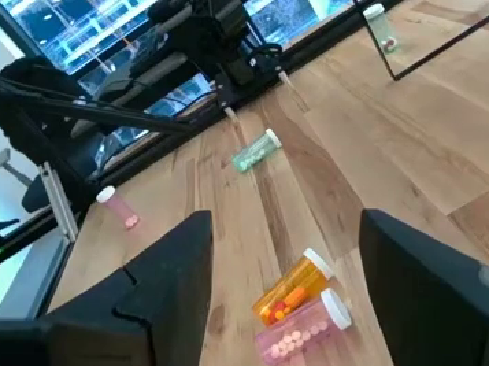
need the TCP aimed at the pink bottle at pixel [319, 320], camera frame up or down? Down.
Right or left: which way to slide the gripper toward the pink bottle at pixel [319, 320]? Right.
